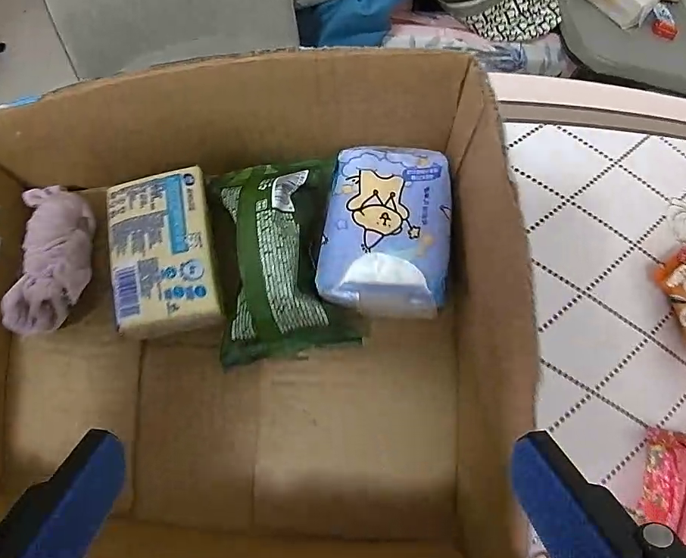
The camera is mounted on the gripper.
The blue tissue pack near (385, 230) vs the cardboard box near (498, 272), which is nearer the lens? the cardboard box
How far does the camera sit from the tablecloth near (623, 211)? 28.8 cm
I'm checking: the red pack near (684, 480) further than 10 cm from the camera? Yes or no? yes
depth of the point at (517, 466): 10.0 cm
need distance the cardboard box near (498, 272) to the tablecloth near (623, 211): 16.9 cm
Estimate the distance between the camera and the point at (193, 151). 26.6 cm
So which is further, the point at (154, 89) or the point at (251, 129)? the point at (251, 129)
